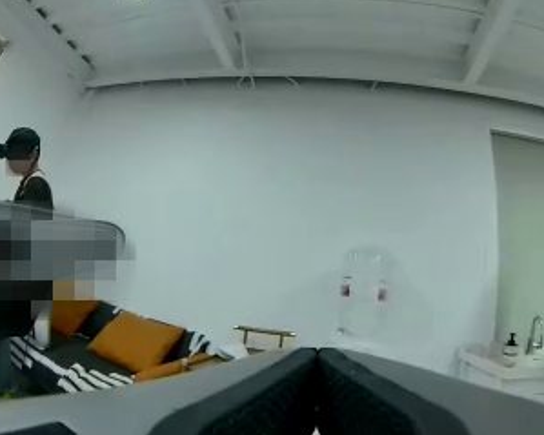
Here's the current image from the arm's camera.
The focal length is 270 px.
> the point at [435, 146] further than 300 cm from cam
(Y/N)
N
